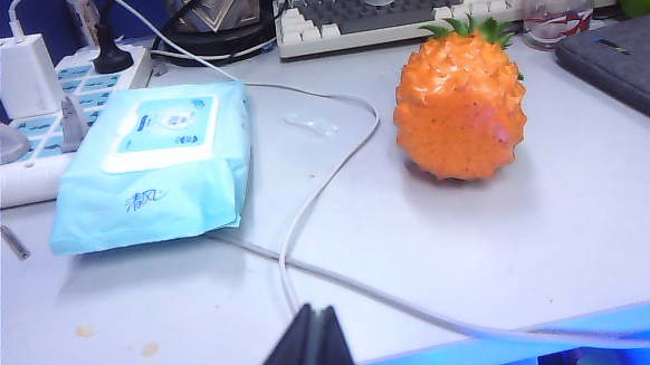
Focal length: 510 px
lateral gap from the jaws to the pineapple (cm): right by 7.0
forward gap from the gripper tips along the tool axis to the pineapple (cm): 23.7
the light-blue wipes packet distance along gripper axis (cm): 22.4
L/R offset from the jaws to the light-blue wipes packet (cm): left by 13.8
